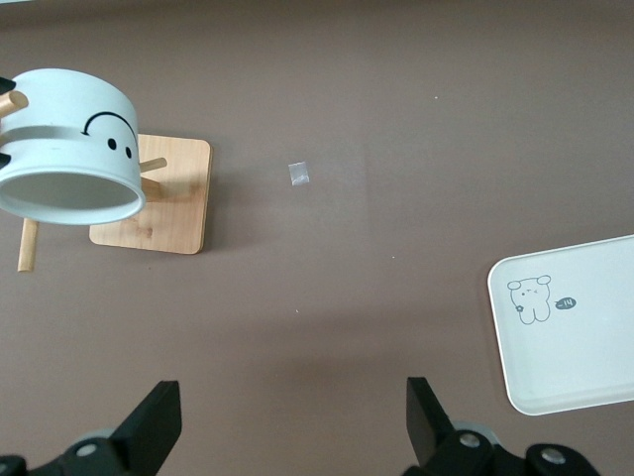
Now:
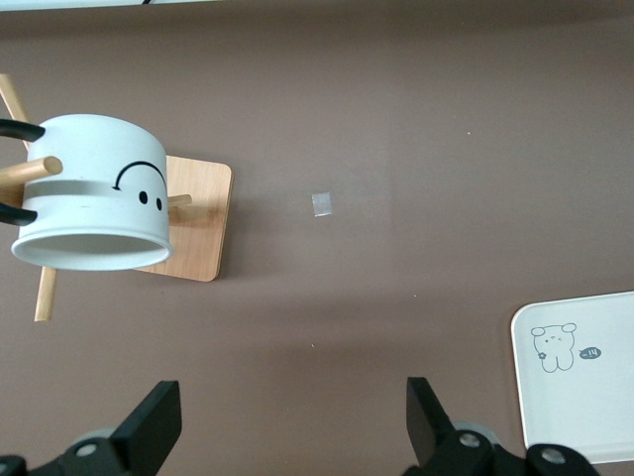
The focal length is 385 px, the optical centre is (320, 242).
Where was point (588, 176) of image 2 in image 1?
[554, 132]
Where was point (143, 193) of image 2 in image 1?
[111, 140]
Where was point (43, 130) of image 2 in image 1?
[14, 83]
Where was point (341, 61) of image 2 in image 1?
[310, 36]
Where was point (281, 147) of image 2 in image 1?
[257, 121]
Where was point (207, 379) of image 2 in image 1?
[197, 349]
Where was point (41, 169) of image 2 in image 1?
[8, 103]
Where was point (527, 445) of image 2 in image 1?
[510, 396]
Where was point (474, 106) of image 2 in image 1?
[439, 72]
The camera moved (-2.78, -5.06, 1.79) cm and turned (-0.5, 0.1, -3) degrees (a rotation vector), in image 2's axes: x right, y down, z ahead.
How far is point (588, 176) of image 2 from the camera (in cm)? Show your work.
Same point in image 1: (554, 132)
Lens distortion: small
Corrected for the turn = (554, 132) rotated by (0.5, -0.1, 3) degrees = (559, 141)
Disparity in y = 141 - 176 = -35 px
Pixels from centre = 141 - 242 = -101 px
Depth = (focal length * move down - pixels from centre * move ahead) / disparity = (385 * (-5.06) - (-101) * 1.79) / (-35) = (-1948.1 - (-180.79)) / (-35) = -1767.31 / (-35) = 50.5 cm
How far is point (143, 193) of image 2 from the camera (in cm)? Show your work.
Same point in image 1: (111, 140)
Lens distortion: small
Corrected for the turn = (111, 140) rotated by (0.5, -0.1, 3) degrees = (115, 125)
Disparity in y = 125 - 193 = -68 px
Pixels from centre = 125 - 242 = -117 px
Depth = (focal length * move down - pixels from centre * move ahead) / disparity = (385 * (-5.06) - (-117) * 1.79) / (-68) = (-1948.1 - (-209.43)) / (-68) = -1738.67 / (-68) = 25.6 cm
